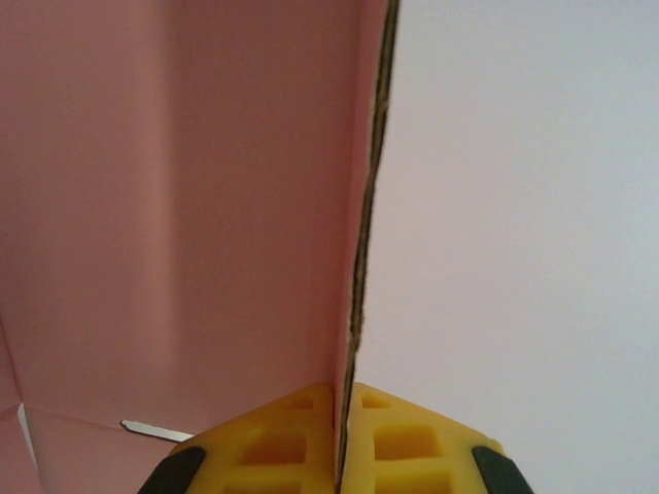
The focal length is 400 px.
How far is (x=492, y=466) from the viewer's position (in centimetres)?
5.8

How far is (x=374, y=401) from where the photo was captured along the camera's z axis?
0.264 feet

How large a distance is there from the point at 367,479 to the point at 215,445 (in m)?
0.025

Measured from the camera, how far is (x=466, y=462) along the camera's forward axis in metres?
0.059

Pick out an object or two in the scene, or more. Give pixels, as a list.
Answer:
- paper box (196,206)

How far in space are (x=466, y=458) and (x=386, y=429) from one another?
15 millimetres

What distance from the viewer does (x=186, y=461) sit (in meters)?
0.060

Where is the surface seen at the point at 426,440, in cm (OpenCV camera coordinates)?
(1.6, 3.3, 6.9)

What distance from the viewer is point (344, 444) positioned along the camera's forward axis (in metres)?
0.064

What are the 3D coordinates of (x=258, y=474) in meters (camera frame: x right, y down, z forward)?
(-0.010, 0.033, 0.058)

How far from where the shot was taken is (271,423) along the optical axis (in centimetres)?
7.2

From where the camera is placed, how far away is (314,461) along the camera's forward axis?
0.060 metres

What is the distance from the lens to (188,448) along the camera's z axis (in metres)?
0.063

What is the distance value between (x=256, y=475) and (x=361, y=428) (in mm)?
20
